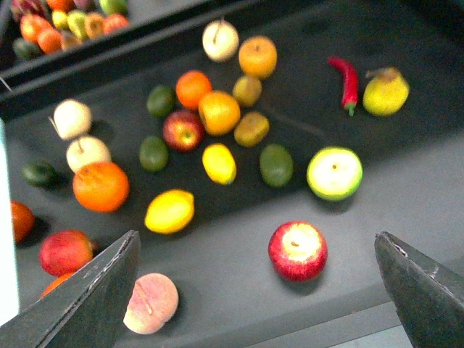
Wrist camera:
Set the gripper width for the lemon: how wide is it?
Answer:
6.0 centimeters
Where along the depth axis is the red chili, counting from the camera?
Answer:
61.4 centimeters
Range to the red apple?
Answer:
40.8 centimeters
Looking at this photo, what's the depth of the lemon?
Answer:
54.4 centimeters
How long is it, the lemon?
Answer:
8.8 centimeters
